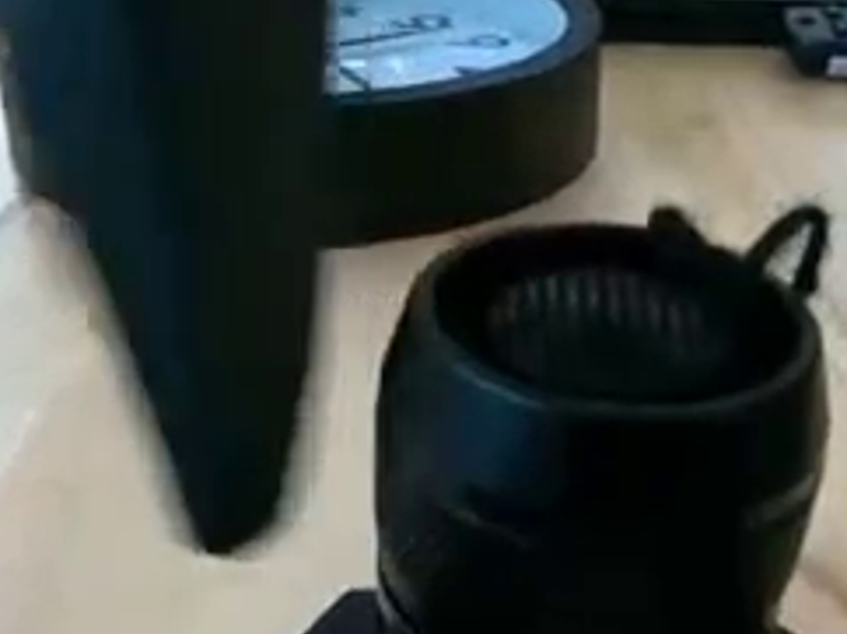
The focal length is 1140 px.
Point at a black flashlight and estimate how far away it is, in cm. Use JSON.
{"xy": [537, 611], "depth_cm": 7.1}
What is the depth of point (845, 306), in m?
0.295
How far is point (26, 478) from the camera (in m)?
0.230
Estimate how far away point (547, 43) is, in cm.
35.0
